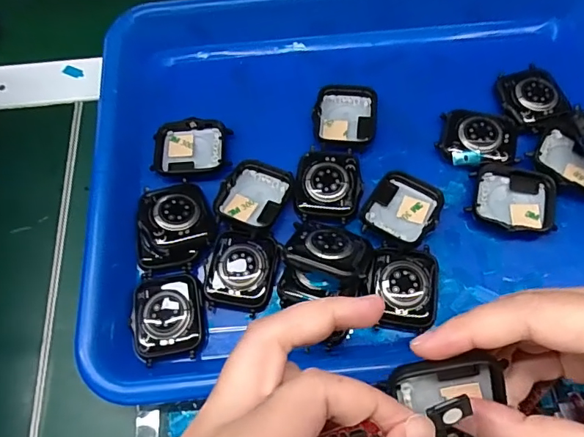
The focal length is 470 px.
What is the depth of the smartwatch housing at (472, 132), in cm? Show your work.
Edges: (440, 133), (516, 141)
Physical size ≈ 4.5 cm
Size in the image = √((516 - 440)² + (141 - 133)²) = 76 px
Distance from the camera = focal length × physical size / size in the image = 470 × 4.5 / 76 = 27.8 cm
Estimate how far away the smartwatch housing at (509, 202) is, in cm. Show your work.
Edges: (473, 196), (556, 196)
Physical size ≈ 4.7 cm
Size in the image = 556 - 473 = 83 px
Distance from the camera = focal length × physical size / size in the image = 470 × 4.7 / 83 = 26.6 cm
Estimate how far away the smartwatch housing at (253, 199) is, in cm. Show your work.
Edges: (266, 163), (241, 227)
Physical size ≈ 3.9 cm
Size in the image = √((266 - 241)² + (227 - 163)²) = 69 px
Distance from the camera = focal length × physical size / size in the image = 470 × 3.9 / 69 = 26.6 cm
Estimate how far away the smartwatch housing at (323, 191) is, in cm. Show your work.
Edges: (328, 151), (328, 221)
Physical size ≈ 4.0 cm
Size in the image = 221 - 151 = 70 px
Distance from the camera = focal length × physical size / size in the image = 470 × 4.0 / 70 = 26.9 cm
